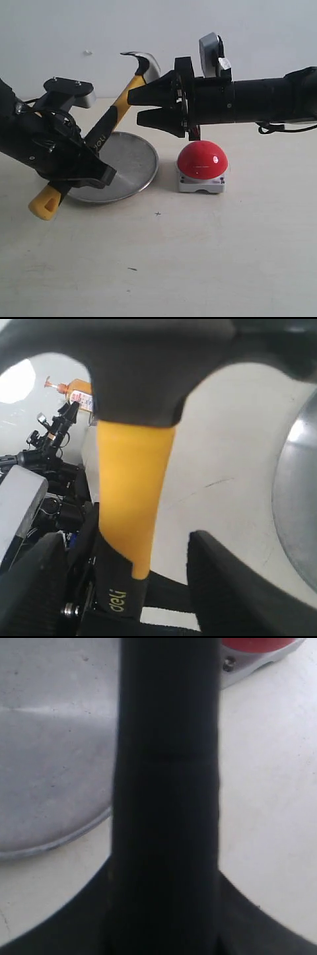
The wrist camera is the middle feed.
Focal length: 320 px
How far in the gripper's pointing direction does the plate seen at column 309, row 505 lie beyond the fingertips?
The plate seen at column 309, row 505 lies ahead of the gripper tips, along the gripper axis, by 13.9 cm.
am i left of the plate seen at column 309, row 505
Yep
